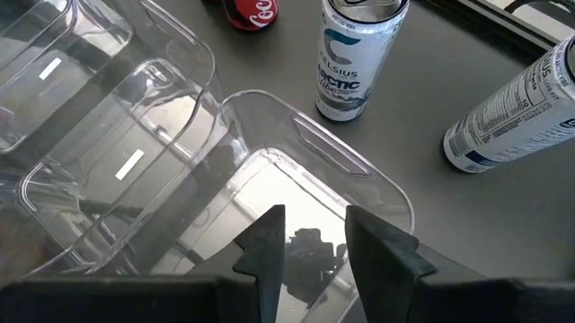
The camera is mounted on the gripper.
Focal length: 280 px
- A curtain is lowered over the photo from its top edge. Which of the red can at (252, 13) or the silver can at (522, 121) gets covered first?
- The red can.
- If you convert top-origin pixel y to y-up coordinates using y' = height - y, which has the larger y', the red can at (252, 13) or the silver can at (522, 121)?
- The red can.
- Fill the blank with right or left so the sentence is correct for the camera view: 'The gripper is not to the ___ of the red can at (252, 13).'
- Left.
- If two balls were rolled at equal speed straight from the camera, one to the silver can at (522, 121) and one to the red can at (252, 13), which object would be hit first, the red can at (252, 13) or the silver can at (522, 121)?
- The silver can.
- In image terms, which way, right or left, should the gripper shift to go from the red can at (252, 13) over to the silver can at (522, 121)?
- Right.
